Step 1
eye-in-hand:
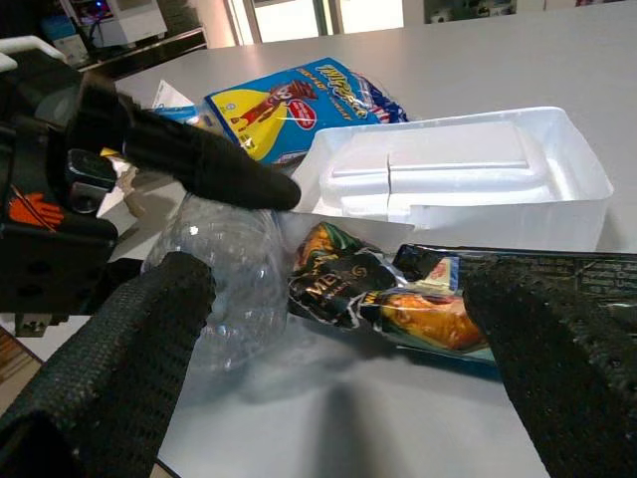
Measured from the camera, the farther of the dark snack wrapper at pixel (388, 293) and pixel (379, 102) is pixel (379, 102).
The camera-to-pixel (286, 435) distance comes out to 13cm.
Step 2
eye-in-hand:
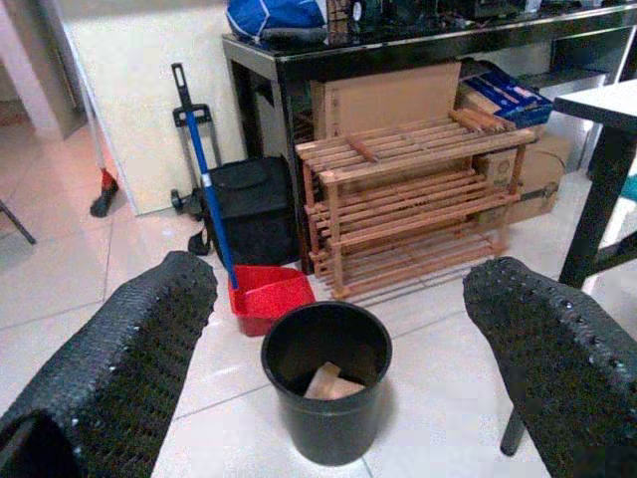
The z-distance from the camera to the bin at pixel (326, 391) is 89cm.
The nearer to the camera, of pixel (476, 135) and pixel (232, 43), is pixel (476, 135).
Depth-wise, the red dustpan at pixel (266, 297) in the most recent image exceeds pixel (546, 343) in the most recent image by 113cm.
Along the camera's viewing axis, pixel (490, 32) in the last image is 113cm out.
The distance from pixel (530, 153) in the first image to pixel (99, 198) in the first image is 19cm.
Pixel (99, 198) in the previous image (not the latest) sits 12cm from the camera.
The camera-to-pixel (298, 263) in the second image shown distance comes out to 132cm.
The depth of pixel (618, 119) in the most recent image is 44cm.
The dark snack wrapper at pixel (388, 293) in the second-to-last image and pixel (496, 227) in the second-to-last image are 6cm apart.
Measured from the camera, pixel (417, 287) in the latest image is 119cm away.
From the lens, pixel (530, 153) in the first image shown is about 19cm away.
